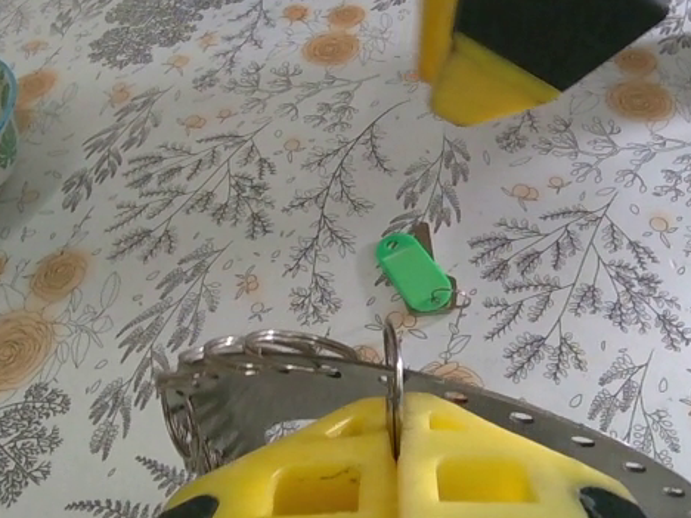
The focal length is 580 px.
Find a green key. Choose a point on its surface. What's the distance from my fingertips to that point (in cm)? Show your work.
Where the fingertips would meet: pixel (398, 426), depth ≈ 9.4 cm
Green key: pixel (417, 272), depth ≈ 26.9 cm
Forward = object depth - fingertip depth = 26.9 - 9.4 = 17.5 cm
Right of the fingertips ≈ 1.2 cm
Down from the fingertips ≈ -0.8 cm
Total distance = √(forward² + right² + down²) = √(17.5² + 1.2² + (-0.8)²) = 17.6 cm
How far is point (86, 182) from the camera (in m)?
0.32
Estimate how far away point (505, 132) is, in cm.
33.3
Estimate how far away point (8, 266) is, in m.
0.29
